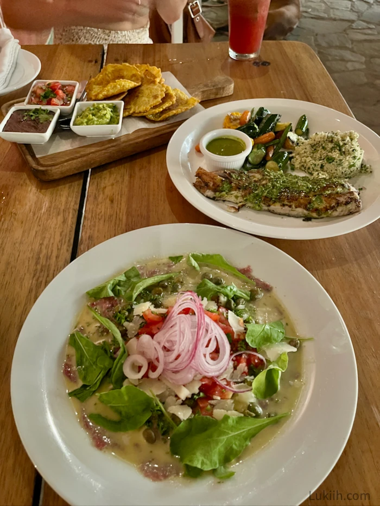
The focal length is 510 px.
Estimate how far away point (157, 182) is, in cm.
69.5
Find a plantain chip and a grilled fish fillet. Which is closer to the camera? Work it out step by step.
Plantain chip: at (113, 81), depth ≈ 79.0 cm
Grilled fish fillet: at (280, 192), depth ≈ 65.1 cm
Comparison: 65.1 < 79.0
Closer to the camera: grilled fish fillet
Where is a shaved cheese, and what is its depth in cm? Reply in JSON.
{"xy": [277, 350], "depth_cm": 50.8}
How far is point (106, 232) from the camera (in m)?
0.627
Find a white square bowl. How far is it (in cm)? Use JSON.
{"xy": [61, 108], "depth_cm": 72.0}
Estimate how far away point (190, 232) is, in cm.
59.3
